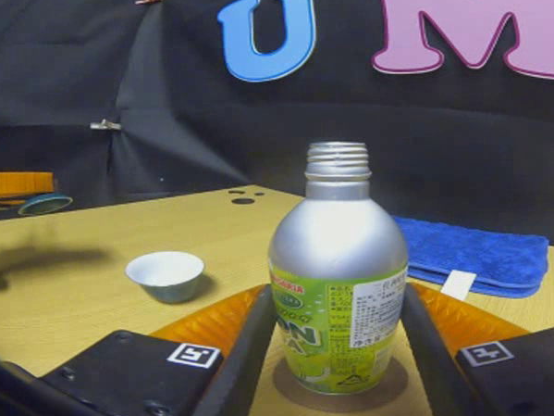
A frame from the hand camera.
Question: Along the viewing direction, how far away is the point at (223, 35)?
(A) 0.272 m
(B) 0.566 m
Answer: B

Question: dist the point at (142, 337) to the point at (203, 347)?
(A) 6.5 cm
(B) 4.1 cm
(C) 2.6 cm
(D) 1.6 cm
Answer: C

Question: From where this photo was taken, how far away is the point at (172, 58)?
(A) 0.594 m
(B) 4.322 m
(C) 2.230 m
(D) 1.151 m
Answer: A

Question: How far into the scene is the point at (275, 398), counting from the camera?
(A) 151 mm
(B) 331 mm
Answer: A

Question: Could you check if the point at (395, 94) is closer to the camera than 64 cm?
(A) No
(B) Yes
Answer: B

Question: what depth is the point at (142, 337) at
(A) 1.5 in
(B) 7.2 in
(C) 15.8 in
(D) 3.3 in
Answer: D

